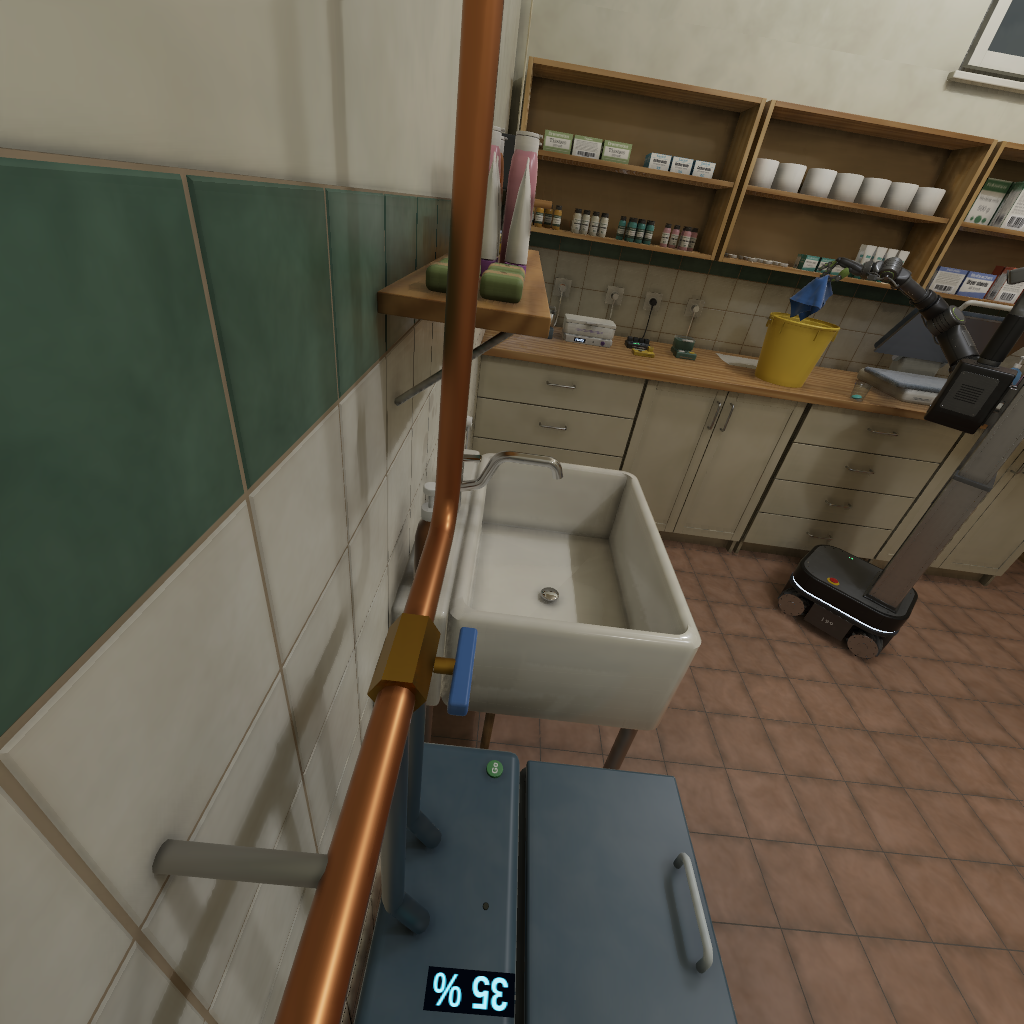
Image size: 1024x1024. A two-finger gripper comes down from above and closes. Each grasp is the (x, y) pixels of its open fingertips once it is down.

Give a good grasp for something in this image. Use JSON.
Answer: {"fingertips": [[667, 908], [713, 919]]}

